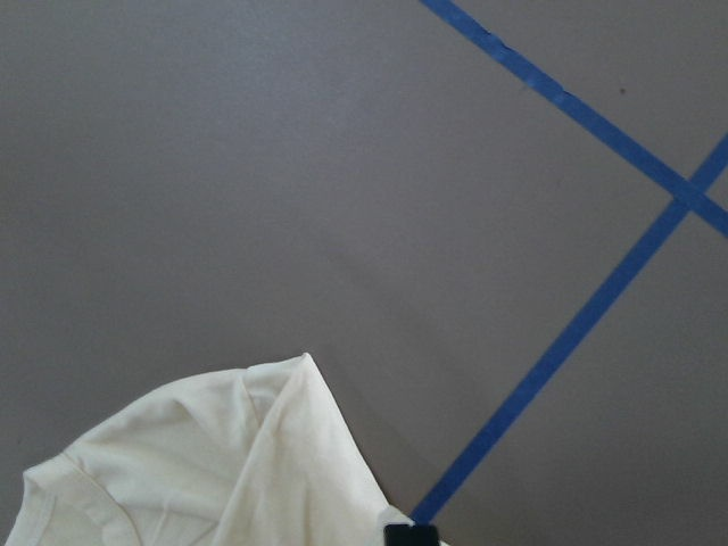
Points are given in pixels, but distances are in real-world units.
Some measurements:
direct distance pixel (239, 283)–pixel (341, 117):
4.0in
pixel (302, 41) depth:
11.1in
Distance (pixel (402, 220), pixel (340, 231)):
1.3in
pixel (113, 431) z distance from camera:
11.0in
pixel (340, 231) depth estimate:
10.8in
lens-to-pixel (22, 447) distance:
11.3in
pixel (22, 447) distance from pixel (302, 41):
10.6in
